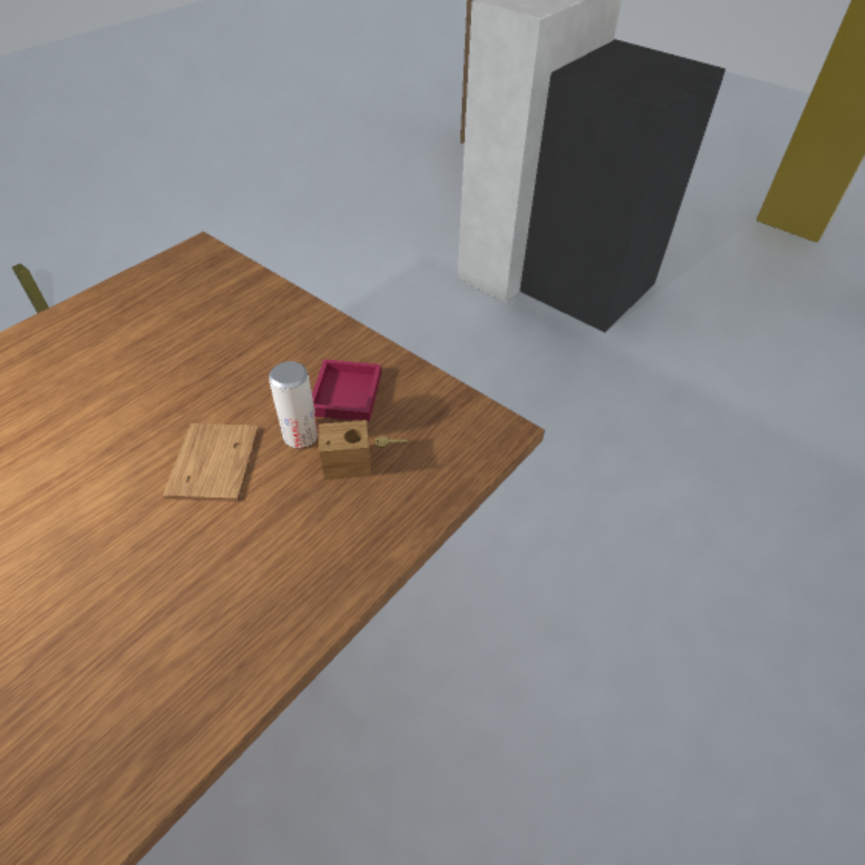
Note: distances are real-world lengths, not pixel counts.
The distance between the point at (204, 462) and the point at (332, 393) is 23 centimetres.
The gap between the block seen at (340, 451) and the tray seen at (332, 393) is 5 centimetres.
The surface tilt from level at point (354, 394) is 0°.
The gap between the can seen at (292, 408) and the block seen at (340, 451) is 2 centimetres.
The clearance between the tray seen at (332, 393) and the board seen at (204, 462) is 8 centimetres.
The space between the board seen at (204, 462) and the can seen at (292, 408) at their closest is 4 centimetres.
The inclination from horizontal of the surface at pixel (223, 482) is 0°.
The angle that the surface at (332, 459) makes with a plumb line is 0°.
